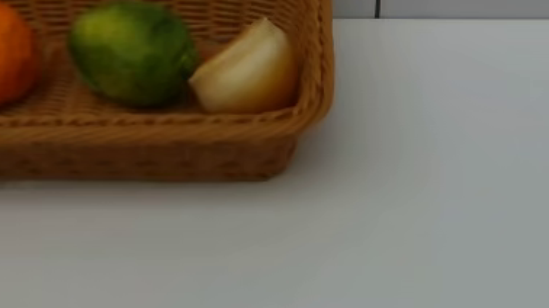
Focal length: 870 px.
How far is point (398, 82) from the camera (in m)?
0.63
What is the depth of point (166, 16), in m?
0.55
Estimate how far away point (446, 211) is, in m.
0.53
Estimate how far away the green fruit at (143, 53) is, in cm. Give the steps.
Real span ~ 7.7 cm
Edge pixels: (71, 53), (196, 53)
Apparent span = 196 - 71 = 125 px
Depth = focal length * real span / apparent span = 870 * 7.7 / 125 = 53.6 cm
